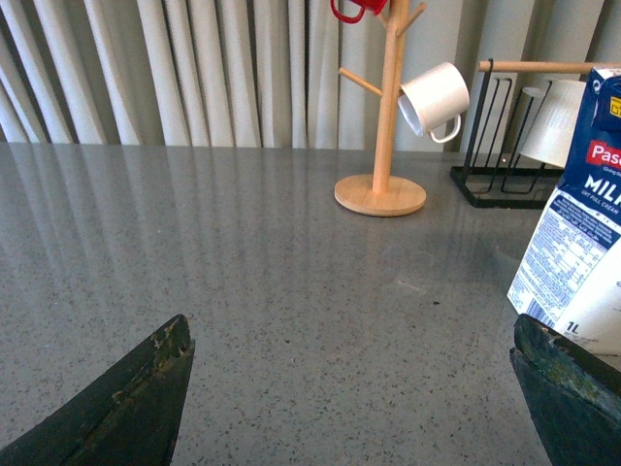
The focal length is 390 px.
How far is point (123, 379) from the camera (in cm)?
7.3
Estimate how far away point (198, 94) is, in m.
0.712
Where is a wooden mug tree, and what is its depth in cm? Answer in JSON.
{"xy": [380, 194], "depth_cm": 53.2}
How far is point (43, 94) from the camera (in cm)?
72.0
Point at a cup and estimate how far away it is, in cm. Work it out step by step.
Pixel: (434, 99)
Edge pixels: (407, 121), (467, 91)
Apparent span = sqrt((467 - 407)^2 + (121 - 91)^2) = 67 px
Physical span ≈ 8.2 cm
Distance = focal length * physical span / apparent span = 390 * 8.2 / 67 = 47.7 cm
